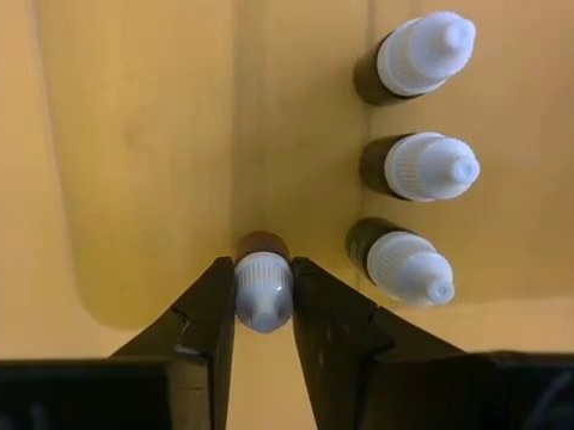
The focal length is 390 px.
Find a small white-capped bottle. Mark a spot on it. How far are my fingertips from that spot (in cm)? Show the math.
Where the fingertips would meet: pixel (268, 279), depth ≈ 10.9 cm
Small white-capped bottle: pixel (392, 255), depth ≈ 10.1 cm
Ahead = object depth - fingertip depth = 10.1 - 10.9 = -0.8 cm
Right of the fingertips ≈ 3.2 cm
Down from the fingertips ≈ -0.8 cm
Straight-line distance = sqrt(ahead^2 + right^2 + down^2) = sqrt((-0.8)^2 + 3.2^2 + (-0.8)^2) = 3.4 cm
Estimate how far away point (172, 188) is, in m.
0.137
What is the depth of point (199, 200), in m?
0.137
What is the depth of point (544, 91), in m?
0.128
